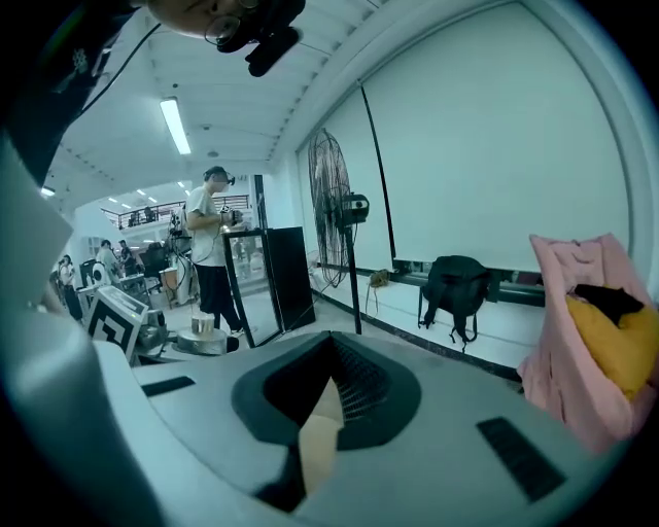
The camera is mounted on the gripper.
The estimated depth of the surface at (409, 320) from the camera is 110 centimetres.
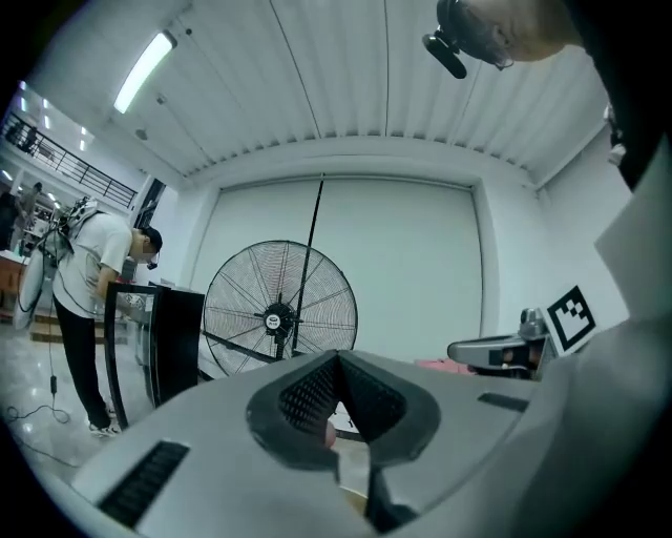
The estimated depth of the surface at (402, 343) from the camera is 126 centimetres.
